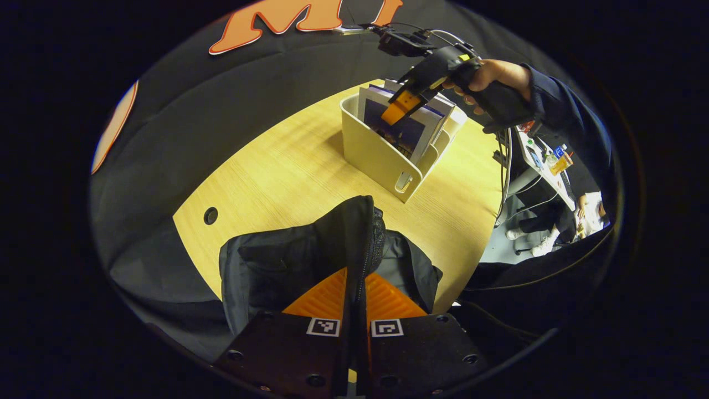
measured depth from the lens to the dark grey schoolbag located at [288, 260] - 0.327 m
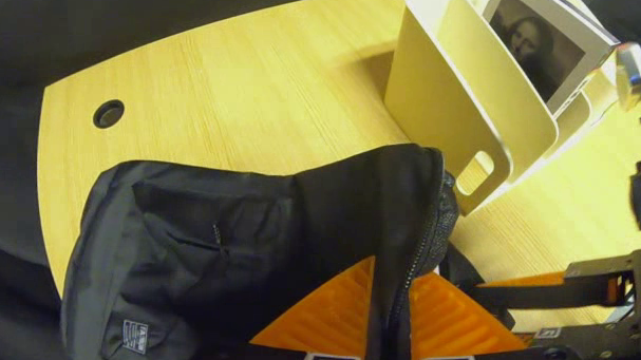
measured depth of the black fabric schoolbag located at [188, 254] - 0.332 m
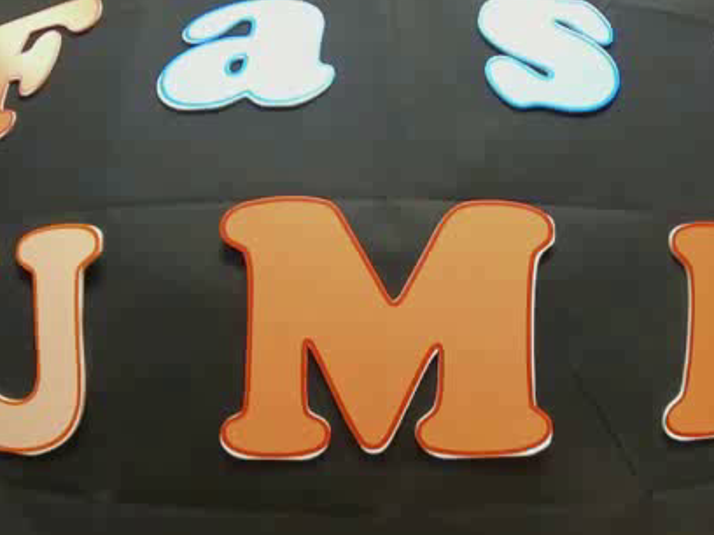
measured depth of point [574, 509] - 0.572 m
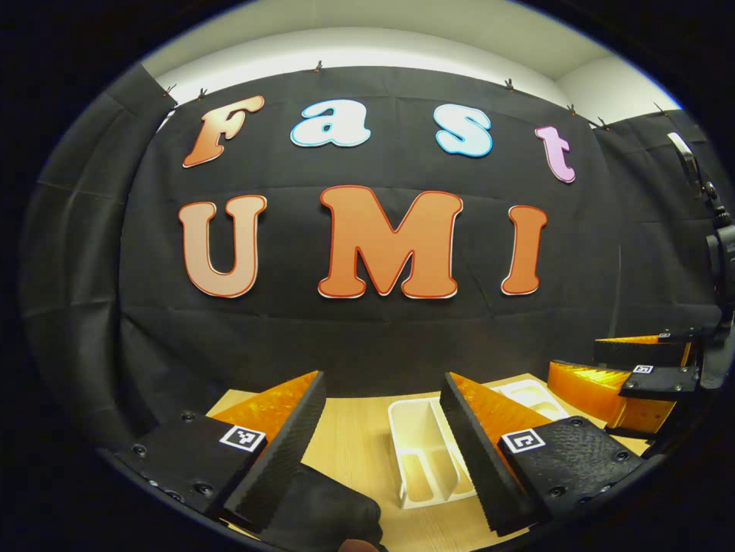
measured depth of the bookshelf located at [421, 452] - 0.417 m
